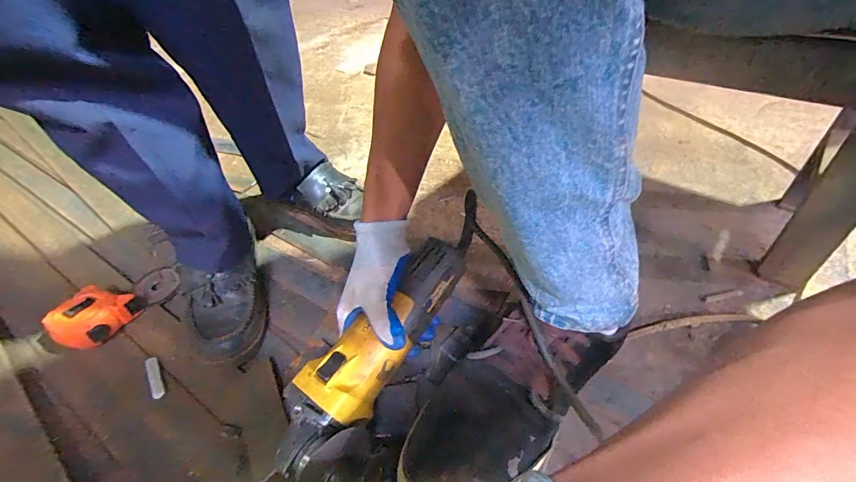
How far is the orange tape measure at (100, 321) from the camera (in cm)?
54.0
